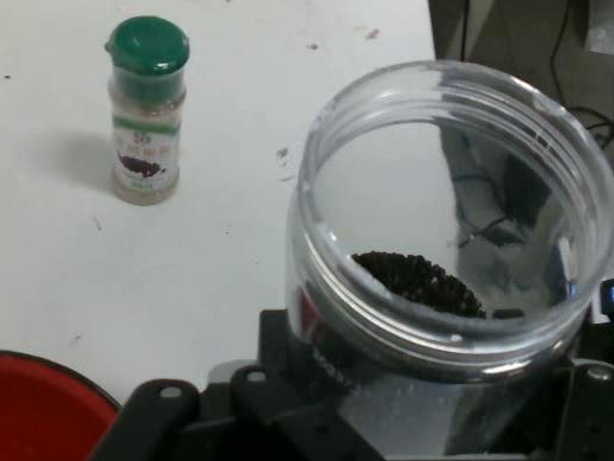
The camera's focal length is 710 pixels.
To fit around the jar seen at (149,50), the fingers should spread 0.033 m.
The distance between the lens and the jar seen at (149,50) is 0.326 m.
